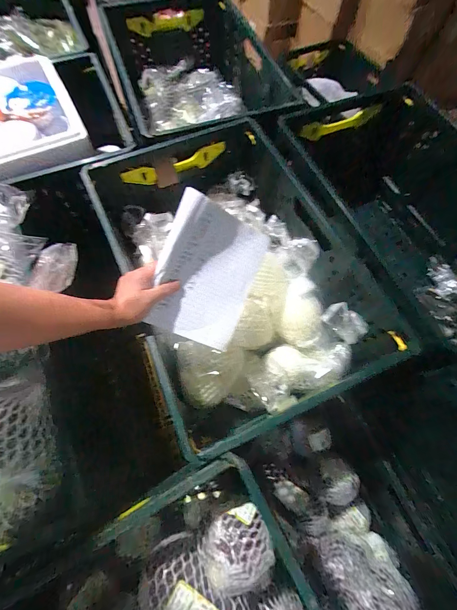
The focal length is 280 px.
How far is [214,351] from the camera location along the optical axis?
54.1cm

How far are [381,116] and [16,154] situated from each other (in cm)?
91.2

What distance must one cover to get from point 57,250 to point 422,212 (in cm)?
95.1

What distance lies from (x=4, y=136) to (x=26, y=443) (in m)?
0.630

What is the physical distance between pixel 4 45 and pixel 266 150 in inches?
38.72

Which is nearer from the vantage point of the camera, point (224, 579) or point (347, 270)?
point (224, 579)

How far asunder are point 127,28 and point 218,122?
2.160 ft

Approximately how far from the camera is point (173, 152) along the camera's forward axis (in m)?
0.626

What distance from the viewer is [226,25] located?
1061 mm

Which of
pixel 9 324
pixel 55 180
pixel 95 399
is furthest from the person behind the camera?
pixel 55 180

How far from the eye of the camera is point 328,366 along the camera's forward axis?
21.23 inches

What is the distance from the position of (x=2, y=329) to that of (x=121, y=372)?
27.3 cm

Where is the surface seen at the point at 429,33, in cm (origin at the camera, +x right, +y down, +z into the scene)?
(89.4, -120.4, 122.7)

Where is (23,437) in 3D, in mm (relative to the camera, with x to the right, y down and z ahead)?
(-254, 164, 342)

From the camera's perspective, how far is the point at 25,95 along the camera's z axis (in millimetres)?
637

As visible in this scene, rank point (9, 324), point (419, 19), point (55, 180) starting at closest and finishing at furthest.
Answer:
point (9, 324)
point (55, 180)
point (419, 19)

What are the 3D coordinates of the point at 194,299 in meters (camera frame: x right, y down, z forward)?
(-0.056, -0.010, 0.450)

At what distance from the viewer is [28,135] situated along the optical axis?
58.7 cm

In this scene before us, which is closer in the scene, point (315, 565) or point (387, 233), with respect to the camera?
point (315, 565)

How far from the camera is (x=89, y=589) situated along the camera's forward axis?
44.6cm

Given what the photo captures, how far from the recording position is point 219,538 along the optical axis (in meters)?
0.394

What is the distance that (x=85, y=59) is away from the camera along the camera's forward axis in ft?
2.341

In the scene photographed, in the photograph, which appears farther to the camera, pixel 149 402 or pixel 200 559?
pixel 149 402
